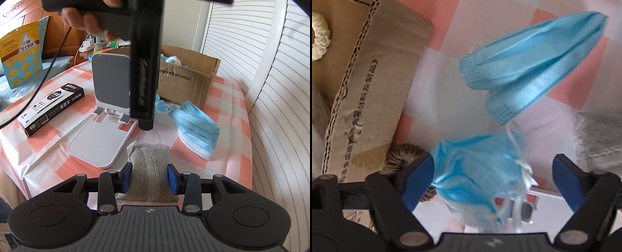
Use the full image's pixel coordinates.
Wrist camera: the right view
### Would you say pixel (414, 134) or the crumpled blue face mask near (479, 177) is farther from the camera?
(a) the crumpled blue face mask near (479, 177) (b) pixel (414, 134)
(b) pixel (414, 134)

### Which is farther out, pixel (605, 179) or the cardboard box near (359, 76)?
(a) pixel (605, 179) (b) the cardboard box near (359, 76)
(b) the cardboard box near (359, 76)

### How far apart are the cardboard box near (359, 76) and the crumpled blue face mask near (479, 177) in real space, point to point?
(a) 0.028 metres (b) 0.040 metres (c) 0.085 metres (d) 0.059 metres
(c) 0.085 metres

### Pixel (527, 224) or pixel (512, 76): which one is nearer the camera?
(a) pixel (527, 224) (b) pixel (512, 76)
(b) pixel (512, 76)

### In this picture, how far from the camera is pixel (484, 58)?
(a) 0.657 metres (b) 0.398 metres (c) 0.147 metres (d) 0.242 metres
(c) 0.147 metres

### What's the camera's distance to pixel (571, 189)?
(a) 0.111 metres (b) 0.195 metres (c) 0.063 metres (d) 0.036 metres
(a) 0.111 metres

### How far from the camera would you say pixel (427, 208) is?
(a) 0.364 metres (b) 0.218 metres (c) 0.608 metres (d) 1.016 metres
(b) 0.218 metres

